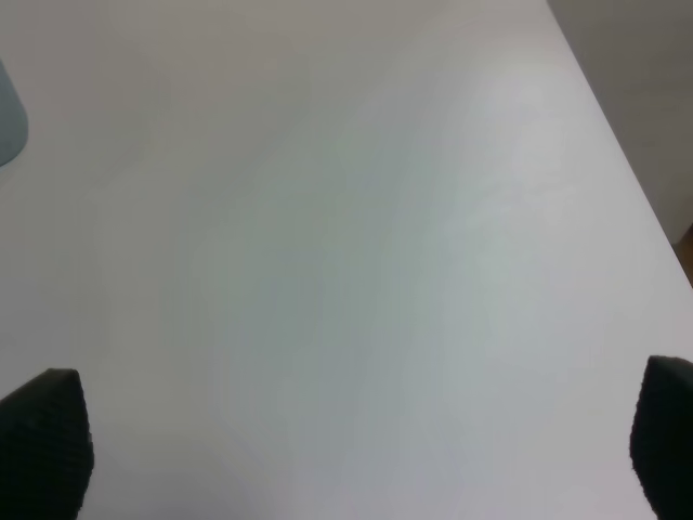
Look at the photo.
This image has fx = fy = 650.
Quick one: depth of pixel (x=618, y=72)? Answer: 95.5 centimeters
Relative to the camera, is pixel (x=151, y=415) nearer than pixel (x=524, y=114)? Answer yes or no. Answer: Yes
Pixel (x=489, y=46) from pixel (x=565, y=75), distance? Answer: 6.8 centimeters
Distance from camera: which is greater, pixel (x=565, y=75) or pixel (x=563, y=212)? Answer: Pixel (x=565, y=75)
Pick the farther one: pixel (x=22, y=275) or pixel (x=489, y=46). Answer: Pixel (x=489, y=46)
Estimate the real-world distance between pixel (x=151, y=415) and pixel (x=22, y=275). Answer: 12.9 centimeters
